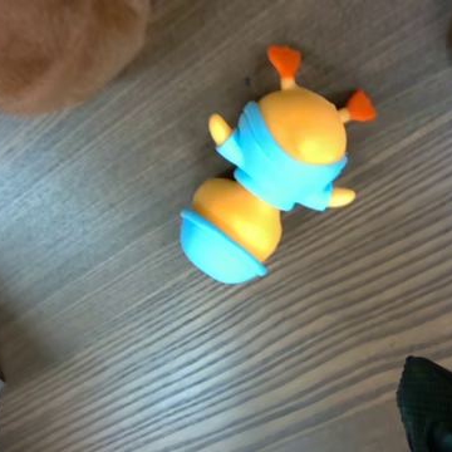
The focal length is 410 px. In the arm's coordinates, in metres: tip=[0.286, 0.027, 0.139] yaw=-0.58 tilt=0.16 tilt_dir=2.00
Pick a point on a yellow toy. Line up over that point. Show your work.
Yellow toy: pixel (284, 148)
Going straight down, the gripper lands at: (231, 222)
Gap right in the picture ≈ 0.022 m
Gap up in the picture ≈ 0.036 m
Picture right, in the arm's axes = (cos(yaw), sin(yaw)) = (cos(-0.58), sin(-0.58)) = (0.836, -0.548)
Picture up, in the arm's axes = (-sin(yaw), cos(yaw)) = (0.548, 0.836)
Move = gap right * picture right + gap up * picture up = 0.022 * (0.836, -0.548) + 0.036 * (0.548, 0.836) = (0.038, 0.018) m
New position = tip + move = (0.286, 0.027) + (0.038, 0.018) = (0.324, 0.045) m
Distance to move = sqrt(0.038^2 + 0.018^2) = 0.042 m
Lined up before moving (within 0.02 m)? 0.042 >= 0.02, so no
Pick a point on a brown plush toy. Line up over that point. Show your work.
Brown plush toy: pixel (26, 54)
Going straight down, the gripper lands at: (231, 222)
Gap right in the picture ≈ -0.073 m
Gap up in the picture ≈ 0.073 m
Picture right, in the arm's axes = (cos(yaw), sin(yaw)) = (cos(-0.58), sin(-0.58)) = (0.836, -0.548)
Picture up, in the arm's axes = (-sin(yaw), cos(yaw)) = (0.548, 0.836)
Move = gap right * picture right + gap up * picture up = -0.073 * (0.836, -0.548) + 0.073 * (0.548, 0.836) = (-0.021, 0.101) m
New position = tip + move = (0.286, 0.027) + (-0.021, 0.101) = (0.265, 0.128) m
Distance to move = sqrt((-0.021)^2 + 0.101^2) = 0.103 m
Lined up before moving (within 0.02 m)? 0.103 >= 0.02, so no
